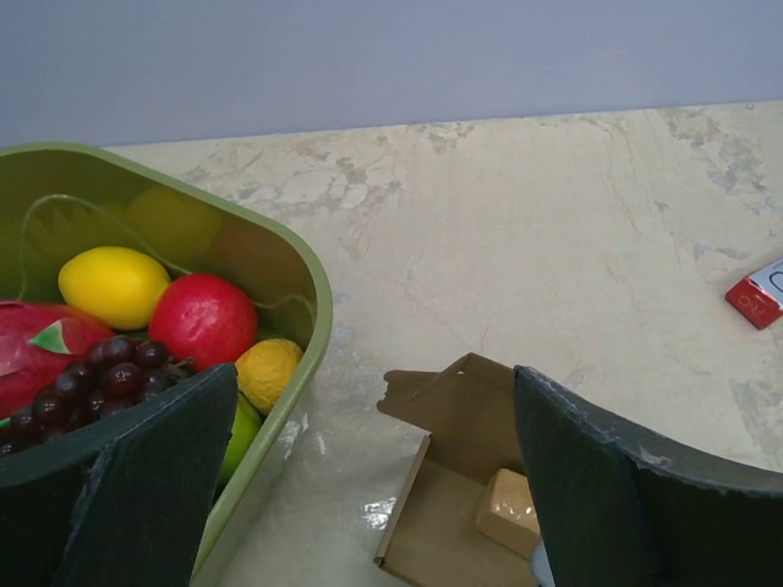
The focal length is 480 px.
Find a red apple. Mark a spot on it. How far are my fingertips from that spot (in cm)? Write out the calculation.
Where the fingertips would meet: pixel (372, 376), depth ≈ 14.8 cm
Red apple: pixel (204, 318), depth ≈ 34.1 cm
Ahead = object depth - fingertip depth = 34.1 - 14.8 = 19.3 cm
Right of the fingertips ≈ -13.1 cm
Down from the fingertips ≈ -0.9 cm
Straight-line distance = √(ahead² + right² + down²) = √(19.3² + (-13.1)² + (-0.9)²) = 23.3 cm
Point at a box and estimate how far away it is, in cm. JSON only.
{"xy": [433, 547], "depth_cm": 36.4}
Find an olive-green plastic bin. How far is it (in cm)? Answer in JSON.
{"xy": [71, 198], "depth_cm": 36.5}
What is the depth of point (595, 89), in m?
0.635
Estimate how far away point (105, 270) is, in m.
0.368
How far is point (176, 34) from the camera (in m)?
0.467
